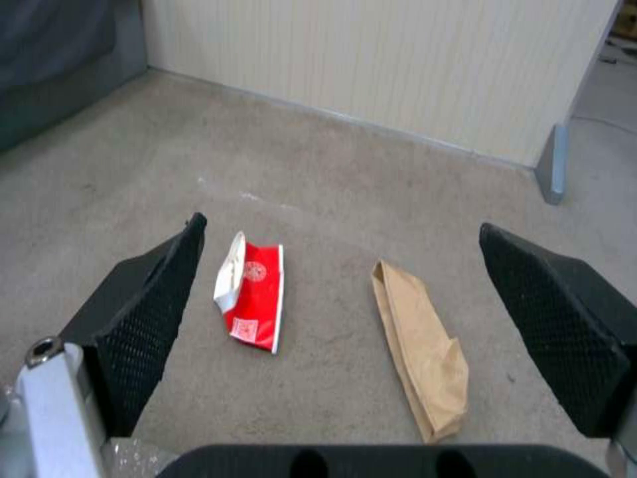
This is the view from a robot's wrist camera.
The tan paper bag less wide than 3.5 cm? (yes/no) No
Depth estimate for the red-and-white wrapper, please. Roughly 49.2 cm
